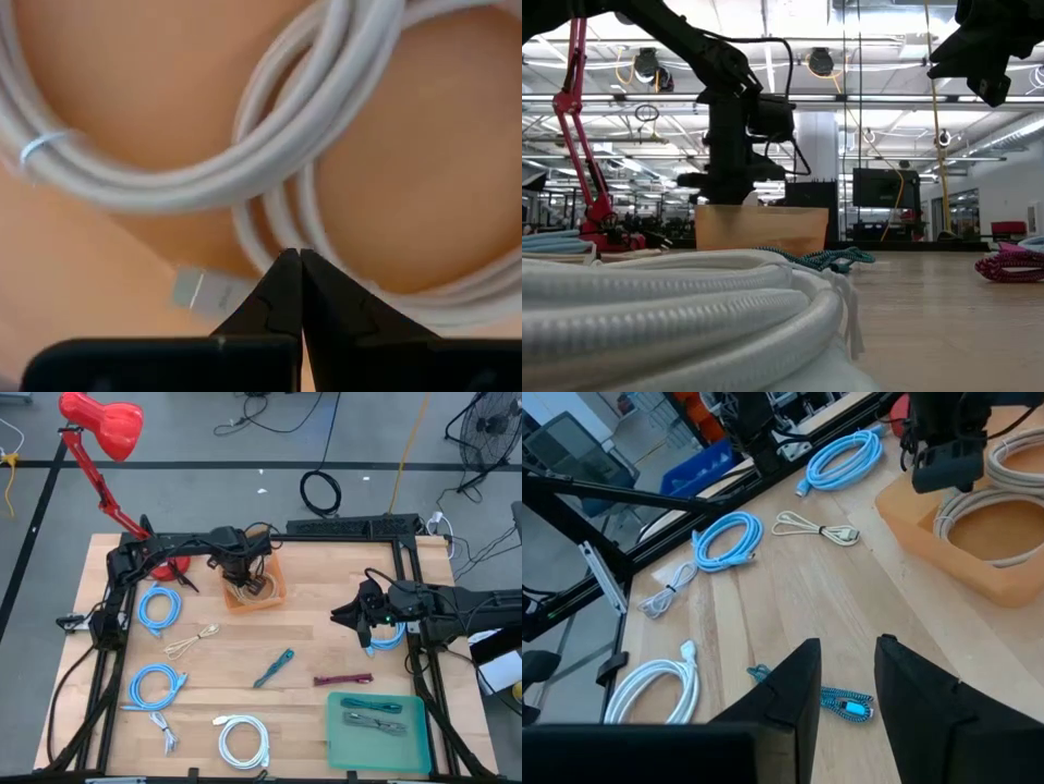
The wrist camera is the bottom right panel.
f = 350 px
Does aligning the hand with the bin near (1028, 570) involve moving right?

Yes

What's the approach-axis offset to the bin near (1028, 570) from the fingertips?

179 millimetres

